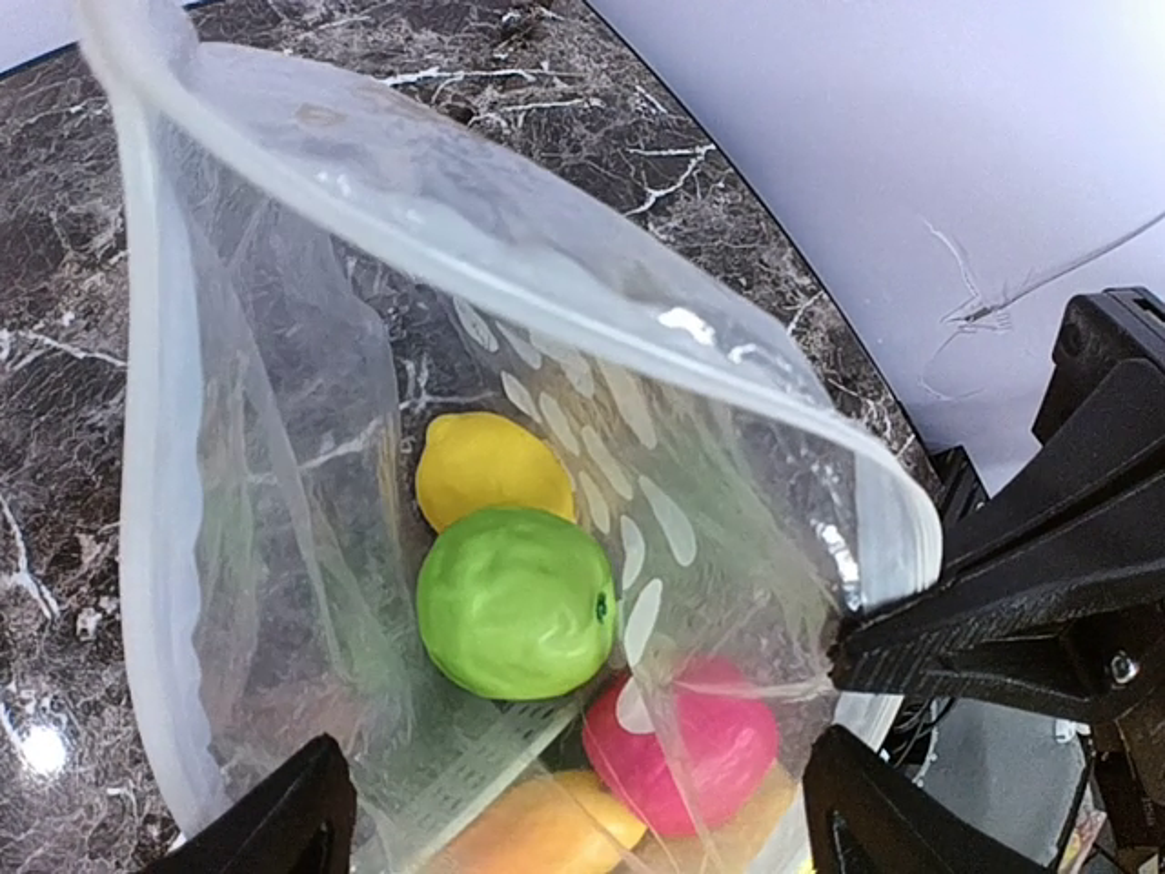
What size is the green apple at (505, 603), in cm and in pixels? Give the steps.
Real size ≈ 7.3 cm
Opposite edges: (419, 603), (614, 603)
Size in the image = 614 − 419 = 195 px
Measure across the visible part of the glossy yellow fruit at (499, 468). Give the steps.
Real size ≈ 6.8 cm
Opposite edges: (417, 474), (561, 464)
Size in the image = √((561 − 417)² + (474 − 464)²) = 144 px
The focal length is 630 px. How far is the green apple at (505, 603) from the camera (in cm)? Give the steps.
Distance from the camera = focal length × real size / size in the image = 630 × 7.3 / 195 = 23.6 cm
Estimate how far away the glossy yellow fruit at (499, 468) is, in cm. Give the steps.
Distance from the camera = focal length × real size / size in the image = 630 × 6.8 / 144 = 29.8 cm
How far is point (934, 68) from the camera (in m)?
0.418
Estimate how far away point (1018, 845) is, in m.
0.473
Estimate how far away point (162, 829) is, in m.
0.212
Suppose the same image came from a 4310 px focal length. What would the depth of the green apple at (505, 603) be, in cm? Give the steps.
Distance from the camera = focal length × real size / size in the image = 4310 × 7.3 / 195 = 161.3 cm
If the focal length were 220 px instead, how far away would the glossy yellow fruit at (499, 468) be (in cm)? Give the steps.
Distance from the camera = focal length × real size / size in the image = 220 × 6.8 / 144 = 10.4 cm
